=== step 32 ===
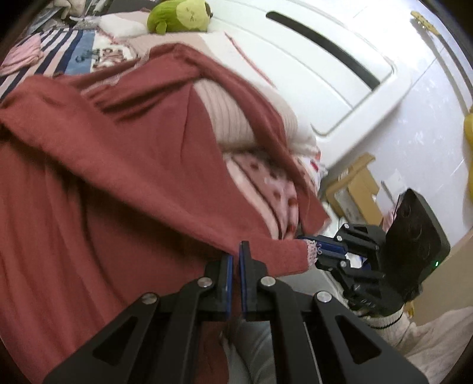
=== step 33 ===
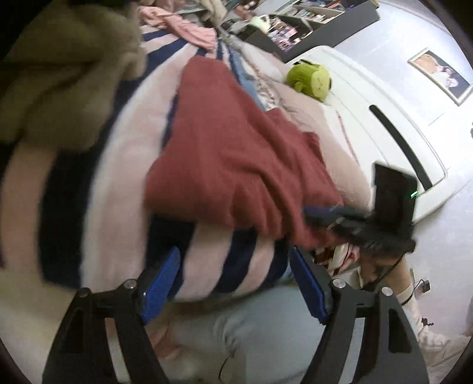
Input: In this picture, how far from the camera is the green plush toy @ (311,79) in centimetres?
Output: 66.6 cm
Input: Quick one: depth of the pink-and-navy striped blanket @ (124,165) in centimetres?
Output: 9.8 cm
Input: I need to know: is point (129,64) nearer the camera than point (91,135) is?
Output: nope
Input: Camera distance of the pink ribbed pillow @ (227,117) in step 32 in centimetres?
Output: 25.2 cm
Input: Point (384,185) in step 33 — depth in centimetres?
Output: 18.6 cm
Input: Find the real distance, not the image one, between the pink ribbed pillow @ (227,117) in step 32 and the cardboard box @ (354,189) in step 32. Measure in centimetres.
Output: 33.6 cm
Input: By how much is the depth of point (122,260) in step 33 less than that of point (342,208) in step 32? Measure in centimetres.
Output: 33.8 cm
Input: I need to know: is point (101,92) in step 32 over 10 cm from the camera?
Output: yep
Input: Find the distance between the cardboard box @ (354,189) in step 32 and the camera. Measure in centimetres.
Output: 36.9 cm
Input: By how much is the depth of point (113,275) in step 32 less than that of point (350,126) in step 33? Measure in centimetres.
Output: 66.1 cm
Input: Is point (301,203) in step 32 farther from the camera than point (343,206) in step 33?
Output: yep
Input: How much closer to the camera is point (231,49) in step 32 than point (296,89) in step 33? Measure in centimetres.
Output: 16.3 cm
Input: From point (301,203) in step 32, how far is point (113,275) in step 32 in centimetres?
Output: 30.6 cm
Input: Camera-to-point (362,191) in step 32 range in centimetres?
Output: 37.0 cm
